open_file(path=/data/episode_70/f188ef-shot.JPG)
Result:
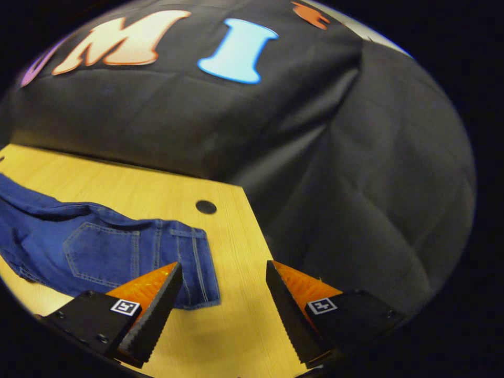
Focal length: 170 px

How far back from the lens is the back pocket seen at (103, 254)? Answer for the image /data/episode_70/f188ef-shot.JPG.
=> Roughly 6 in.
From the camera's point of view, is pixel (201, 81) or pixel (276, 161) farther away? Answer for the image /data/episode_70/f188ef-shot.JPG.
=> Pixel (276, 161).
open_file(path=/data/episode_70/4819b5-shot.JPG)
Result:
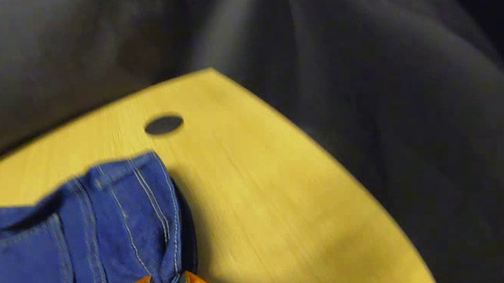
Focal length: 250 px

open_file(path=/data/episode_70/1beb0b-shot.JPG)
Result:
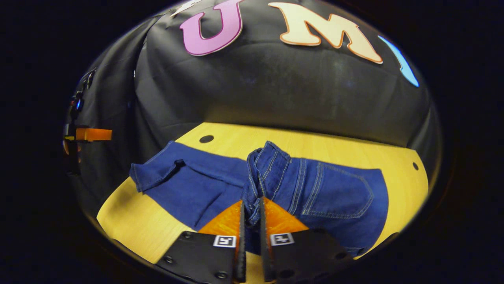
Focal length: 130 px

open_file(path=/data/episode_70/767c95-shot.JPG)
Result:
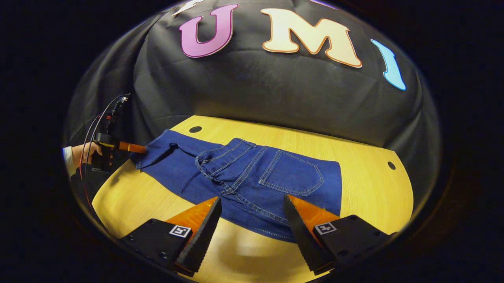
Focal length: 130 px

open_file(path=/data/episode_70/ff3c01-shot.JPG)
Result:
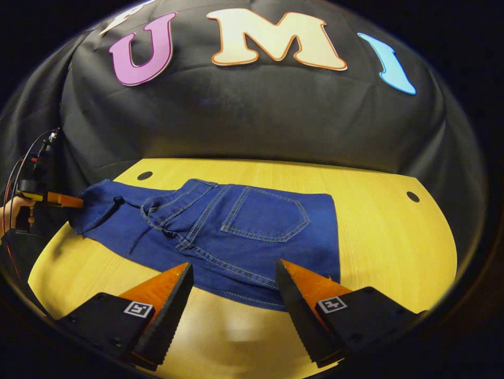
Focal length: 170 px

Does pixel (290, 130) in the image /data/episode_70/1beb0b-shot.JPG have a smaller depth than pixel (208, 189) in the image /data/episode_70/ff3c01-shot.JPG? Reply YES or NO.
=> NO.
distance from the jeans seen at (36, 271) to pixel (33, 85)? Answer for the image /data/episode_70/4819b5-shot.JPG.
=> Roughly 13 in.
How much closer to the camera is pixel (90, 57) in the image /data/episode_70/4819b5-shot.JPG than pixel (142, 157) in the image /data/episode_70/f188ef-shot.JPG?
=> 2 in.
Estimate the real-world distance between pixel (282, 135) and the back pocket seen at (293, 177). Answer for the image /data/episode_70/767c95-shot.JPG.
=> Roughly 10 in.
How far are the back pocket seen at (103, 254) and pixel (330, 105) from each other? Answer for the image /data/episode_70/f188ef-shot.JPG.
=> Roughly 31 in.
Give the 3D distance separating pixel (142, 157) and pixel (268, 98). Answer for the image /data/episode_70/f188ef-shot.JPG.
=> Roughly 16 in.
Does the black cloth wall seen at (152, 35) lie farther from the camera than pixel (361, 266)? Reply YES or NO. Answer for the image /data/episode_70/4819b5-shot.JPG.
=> YES.
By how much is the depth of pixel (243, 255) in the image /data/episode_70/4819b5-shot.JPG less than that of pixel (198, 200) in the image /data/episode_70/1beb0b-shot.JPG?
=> 1 in.
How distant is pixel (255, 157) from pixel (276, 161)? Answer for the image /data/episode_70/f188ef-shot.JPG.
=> Roughly 3 in.
